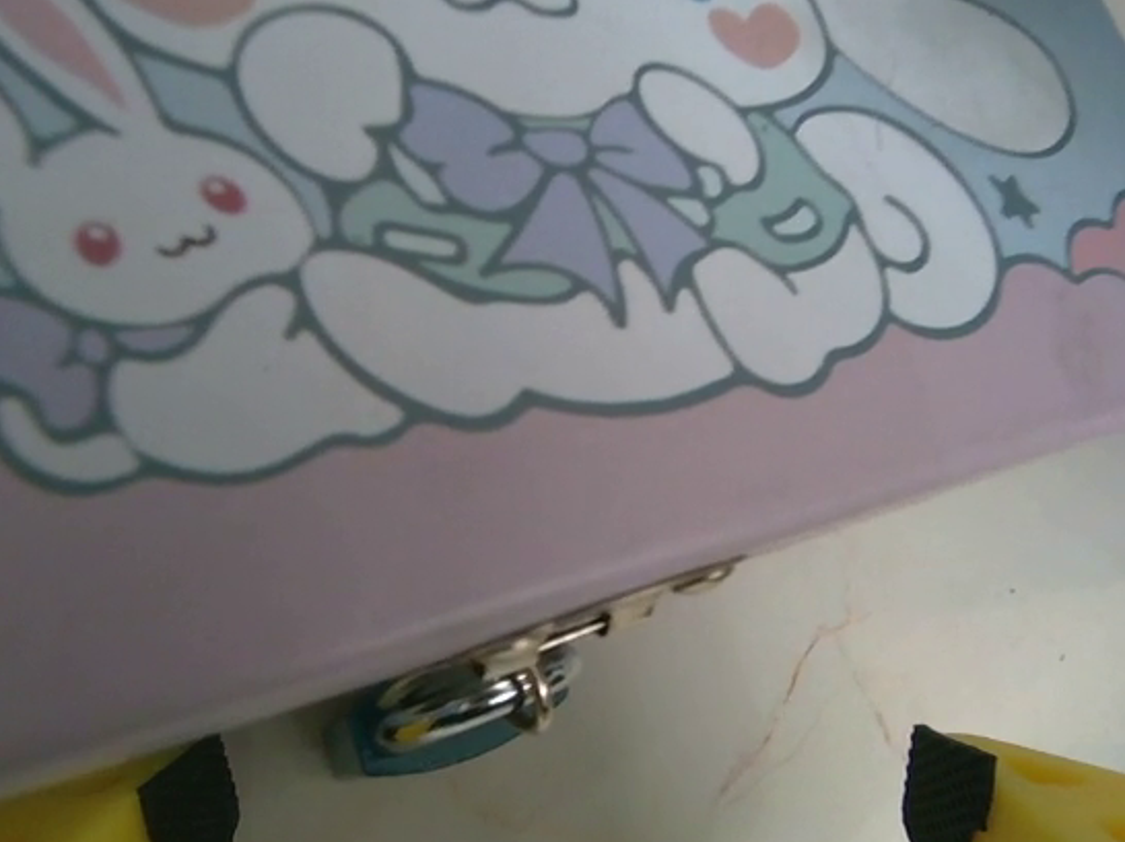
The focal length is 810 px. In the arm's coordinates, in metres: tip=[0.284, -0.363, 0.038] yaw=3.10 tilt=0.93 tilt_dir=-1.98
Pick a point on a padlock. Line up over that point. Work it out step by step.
Padlock: at (433, 721)
Going straight down, the gripper lands at: (501, 783)
Error right in the picture ≈ -0.013 m
Error up in the picture ≈ 0.006 m
Picture right, in the arm's axes = (cos(yaw), sin(yaw)) = (cos(3.10), sin(3.10)) = (-0.999, 0.042)
Picture up, in the arm's axes = (-sin(yaw), cos(yaw)) = (-0.042, -0.999)
Move = error right · picture right + error up · picture up = -0.013 · (-0.999, 0.042) + 0.006 · (-0.042, -0.999) = (0.013, -0.007) m
Target = tip + move = (0.284, -0.363) + (0.013, -0.007) = (0.297, -0.370) m
Length of the move = √(0.013² + (-0.007)²) = 0.015 m
Already lined up (within 0.02 m)? 0.015 < 0.02, so yes
